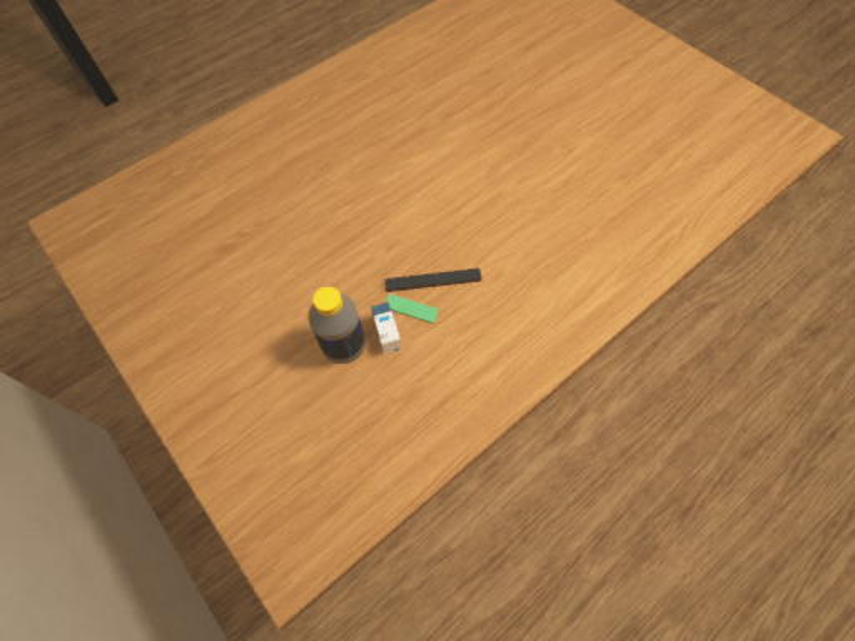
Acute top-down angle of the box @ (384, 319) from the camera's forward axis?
14 deg
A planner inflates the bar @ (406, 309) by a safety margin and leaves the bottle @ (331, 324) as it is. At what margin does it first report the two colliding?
4 centimetres
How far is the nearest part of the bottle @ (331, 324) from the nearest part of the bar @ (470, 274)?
6 centimetres
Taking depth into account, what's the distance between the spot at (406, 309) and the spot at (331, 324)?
14 centimetres
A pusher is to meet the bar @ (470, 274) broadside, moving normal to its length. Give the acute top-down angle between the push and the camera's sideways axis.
86 deg
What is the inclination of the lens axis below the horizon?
62 deg
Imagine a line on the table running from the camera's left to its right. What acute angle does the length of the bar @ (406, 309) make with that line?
20 deg
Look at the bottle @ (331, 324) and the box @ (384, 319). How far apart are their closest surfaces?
2 centimetres
